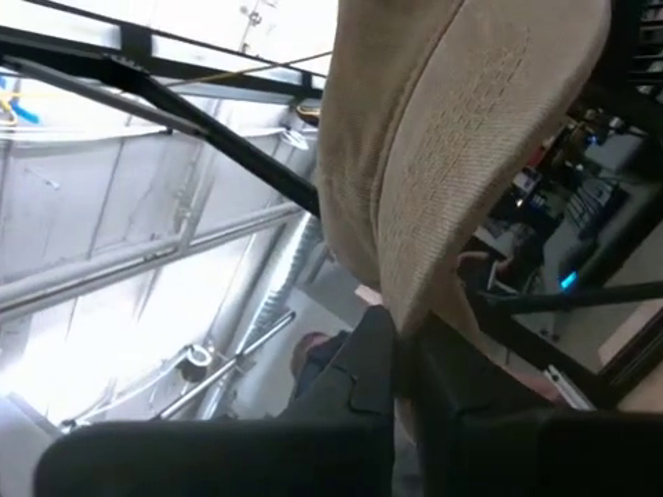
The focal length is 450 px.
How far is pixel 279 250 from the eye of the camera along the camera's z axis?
5388mm

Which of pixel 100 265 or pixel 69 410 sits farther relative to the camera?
pixel 69 410

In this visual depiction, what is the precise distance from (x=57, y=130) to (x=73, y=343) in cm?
179.2

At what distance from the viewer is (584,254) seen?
0.966 metres

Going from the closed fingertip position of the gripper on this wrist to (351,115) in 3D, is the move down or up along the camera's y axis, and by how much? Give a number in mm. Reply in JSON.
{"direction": "up", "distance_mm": 58}

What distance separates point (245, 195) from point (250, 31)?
1.600 meters

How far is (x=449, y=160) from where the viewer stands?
0.097 metres

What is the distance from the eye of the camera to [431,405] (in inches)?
2.91

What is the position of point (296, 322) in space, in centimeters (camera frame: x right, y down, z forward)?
(-43.4, 93.0, 565.5)

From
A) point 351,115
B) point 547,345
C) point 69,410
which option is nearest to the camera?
point 351,115

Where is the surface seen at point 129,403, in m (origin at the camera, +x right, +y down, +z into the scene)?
(-1.958, 1.510, 4.408)

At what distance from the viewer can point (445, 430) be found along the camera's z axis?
68mm

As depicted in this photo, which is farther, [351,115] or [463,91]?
[351,115]

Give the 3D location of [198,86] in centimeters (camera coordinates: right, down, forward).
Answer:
(-52.6, -64.4, 180.1)

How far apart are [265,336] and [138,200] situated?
279.9 centimetres

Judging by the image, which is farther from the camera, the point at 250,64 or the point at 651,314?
the point at 250,64

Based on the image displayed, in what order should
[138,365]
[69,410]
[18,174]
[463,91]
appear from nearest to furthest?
[463,91] < [18,174] < [69,410] < [138,365]

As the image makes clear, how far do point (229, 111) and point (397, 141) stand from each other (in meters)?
3.374

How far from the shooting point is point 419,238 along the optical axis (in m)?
0.099

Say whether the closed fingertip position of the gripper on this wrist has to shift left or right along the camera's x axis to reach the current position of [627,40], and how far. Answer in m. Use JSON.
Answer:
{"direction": "right", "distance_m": 0.171}

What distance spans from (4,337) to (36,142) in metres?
1.336

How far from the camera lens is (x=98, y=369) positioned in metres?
3.808

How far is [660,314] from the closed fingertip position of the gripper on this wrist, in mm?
721

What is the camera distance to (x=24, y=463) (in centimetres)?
257.9

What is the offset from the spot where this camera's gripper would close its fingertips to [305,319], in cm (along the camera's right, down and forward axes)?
(-32.9, 87.8, 555.2)

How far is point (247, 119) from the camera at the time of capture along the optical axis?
3557mm

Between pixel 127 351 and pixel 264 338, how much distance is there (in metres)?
1.812
